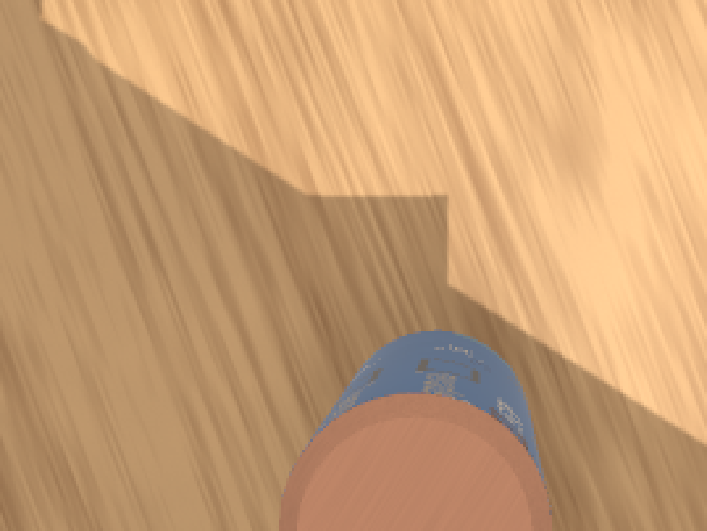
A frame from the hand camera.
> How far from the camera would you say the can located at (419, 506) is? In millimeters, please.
270mm
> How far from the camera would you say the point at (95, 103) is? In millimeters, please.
408mm
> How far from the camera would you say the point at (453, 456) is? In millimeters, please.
269mm
